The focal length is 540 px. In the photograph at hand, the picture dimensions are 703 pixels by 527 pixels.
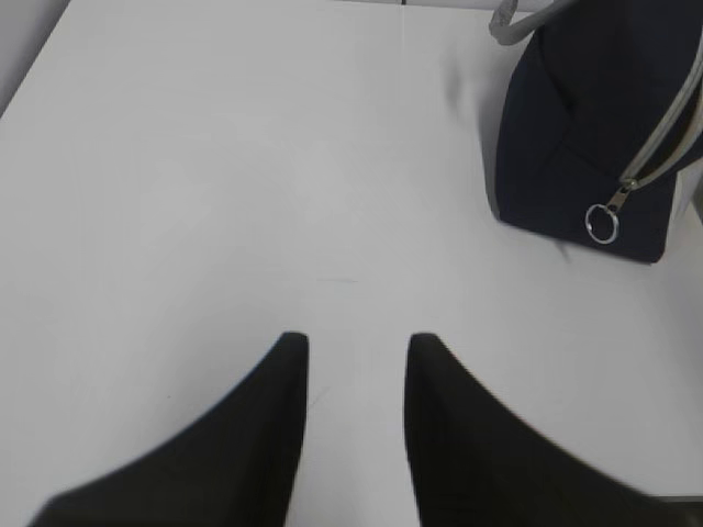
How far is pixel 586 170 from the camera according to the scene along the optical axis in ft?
1.35

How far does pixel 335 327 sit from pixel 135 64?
1.276 ft

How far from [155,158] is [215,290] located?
0.16m

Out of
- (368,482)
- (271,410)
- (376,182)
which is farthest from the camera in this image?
(376,182)

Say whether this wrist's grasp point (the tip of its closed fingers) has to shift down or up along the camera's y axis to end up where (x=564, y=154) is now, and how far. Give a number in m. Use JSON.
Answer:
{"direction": "up", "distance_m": 0.106}

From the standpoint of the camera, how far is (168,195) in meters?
0.48

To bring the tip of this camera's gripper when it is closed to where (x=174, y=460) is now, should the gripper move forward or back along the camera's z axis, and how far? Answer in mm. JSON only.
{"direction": "back", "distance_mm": 52}

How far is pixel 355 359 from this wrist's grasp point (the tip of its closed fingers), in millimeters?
273

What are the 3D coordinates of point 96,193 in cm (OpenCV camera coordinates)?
(-22.4, -4.6, 47.8)

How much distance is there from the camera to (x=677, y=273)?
1.402 ft

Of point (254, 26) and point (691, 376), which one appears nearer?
point (691, 376)

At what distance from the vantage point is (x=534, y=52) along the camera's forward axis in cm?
44.7

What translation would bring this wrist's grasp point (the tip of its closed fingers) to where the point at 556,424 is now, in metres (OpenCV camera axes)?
(0.133, 0.083, 0.241)

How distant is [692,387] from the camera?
37.3 centimetres

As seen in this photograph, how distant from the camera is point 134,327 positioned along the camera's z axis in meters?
0.40

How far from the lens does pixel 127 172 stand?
49.4cm

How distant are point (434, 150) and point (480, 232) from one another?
0.337ft

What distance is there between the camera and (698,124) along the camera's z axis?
0.34 m

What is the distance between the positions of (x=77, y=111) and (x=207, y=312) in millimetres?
280

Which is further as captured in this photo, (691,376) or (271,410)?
(691,376)

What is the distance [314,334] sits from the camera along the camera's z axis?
400mm

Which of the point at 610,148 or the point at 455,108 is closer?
the point at 610,148

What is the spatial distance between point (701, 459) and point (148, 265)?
413mm

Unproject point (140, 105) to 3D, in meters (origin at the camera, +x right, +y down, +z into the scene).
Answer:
(-0.214, -0.141, 0.549)

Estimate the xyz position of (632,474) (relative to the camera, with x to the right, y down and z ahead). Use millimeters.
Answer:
(176, 144, 342)

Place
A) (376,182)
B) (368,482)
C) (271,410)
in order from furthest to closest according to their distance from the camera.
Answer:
1. (376,182)
2. (368,482)
3. (271,410)

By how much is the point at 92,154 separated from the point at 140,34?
0.648 feet
